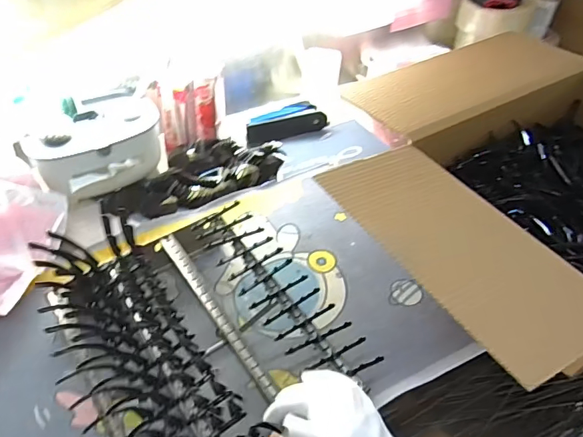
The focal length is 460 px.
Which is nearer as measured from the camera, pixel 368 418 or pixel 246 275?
pixel 368 418

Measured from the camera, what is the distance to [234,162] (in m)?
0.777

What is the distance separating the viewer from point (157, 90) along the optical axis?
30.49 inches

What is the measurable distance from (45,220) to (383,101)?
51.6 cm

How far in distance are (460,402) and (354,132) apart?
1.639 feet

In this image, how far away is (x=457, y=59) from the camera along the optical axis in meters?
0.848

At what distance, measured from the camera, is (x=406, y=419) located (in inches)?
27.39

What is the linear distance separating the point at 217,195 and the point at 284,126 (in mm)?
224

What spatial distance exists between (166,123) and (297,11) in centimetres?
34.2

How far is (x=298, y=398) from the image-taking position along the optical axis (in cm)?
41.6

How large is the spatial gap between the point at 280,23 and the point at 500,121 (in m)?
0.447

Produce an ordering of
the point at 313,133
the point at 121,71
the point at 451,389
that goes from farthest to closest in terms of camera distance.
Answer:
the point at 313,133
the point at 121,71
the point at 451,389

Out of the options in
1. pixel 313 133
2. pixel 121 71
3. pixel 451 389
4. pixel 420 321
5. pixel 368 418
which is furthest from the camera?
pixel 313 133

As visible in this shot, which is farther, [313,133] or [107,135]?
[313,133]

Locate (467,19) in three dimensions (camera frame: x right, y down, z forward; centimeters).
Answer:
(36.7, -42.2, 105.2)

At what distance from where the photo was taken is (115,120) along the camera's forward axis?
716 millimetres

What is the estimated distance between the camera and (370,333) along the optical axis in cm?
57.9

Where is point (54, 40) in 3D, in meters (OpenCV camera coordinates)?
(-0.369, -0.276, 0.691)

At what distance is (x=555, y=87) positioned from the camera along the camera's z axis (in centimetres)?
77.3

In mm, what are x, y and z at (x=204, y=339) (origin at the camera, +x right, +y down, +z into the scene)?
(-112, 153, 564)

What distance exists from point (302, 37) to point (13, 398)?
2.667 ft

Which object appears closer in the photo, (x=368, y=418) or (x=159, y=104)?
(x=368, y=418)

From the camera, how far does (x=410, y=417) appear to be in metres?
0.695
